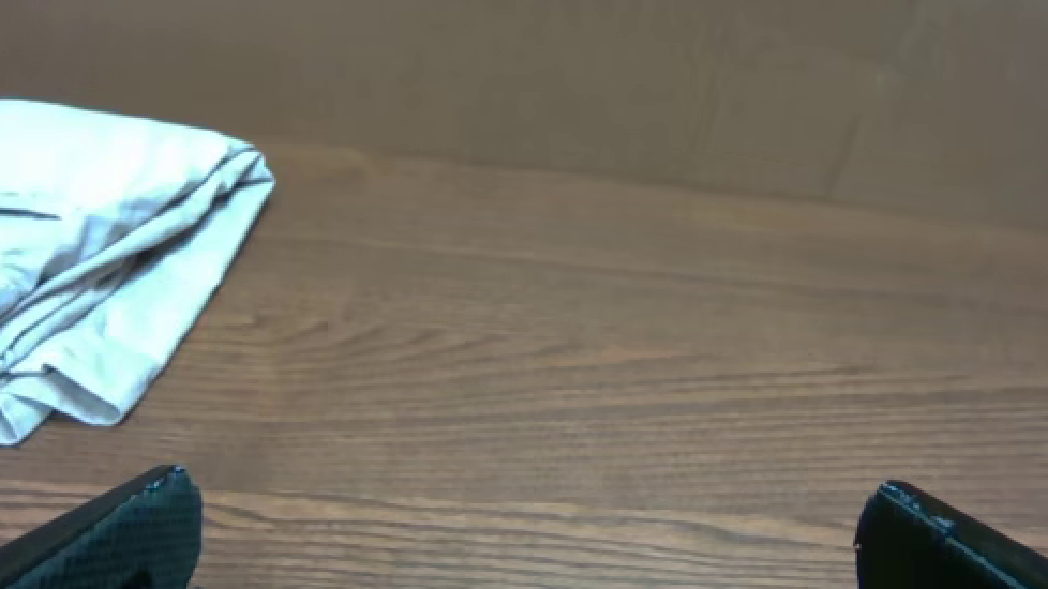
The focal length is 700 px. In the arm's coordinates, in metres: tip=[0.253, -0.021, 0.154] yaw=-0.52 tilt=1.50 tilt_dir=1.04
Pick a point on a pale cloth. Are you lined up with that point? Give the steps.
Pale cloth: at (50, 219)
Where the gripper would land, going straight down: below the picture
Gap right in the picture ~ -0.233 m
Gap up in the picture ~ 0.247 m
Picture right, in the arm's axes = (cos(yaw), sin(yaw)) = (cos(-0.52), sin(-0.52)) = (0.868, -0.497)
Picture up, in the arm's axes = (-sin(yaw), cos(yaw)) = (0.497, 0.868)
Move = gap right * picture right + gap up * picture up = -0.233 * (0.868, -0.497) + 0.247 * (0.497, 0.868) = (-0.079, 0.330) m
Target = tip + move = (0.253, -0.021) + (-0.079, 0.330) = (0.174, 0.309) m
Length of the move = sqrt((-0.079)**2 + 0.330**2) = 0.339 m
Lined up (within 0.02 m)? 0.339 >= 0.02, so no
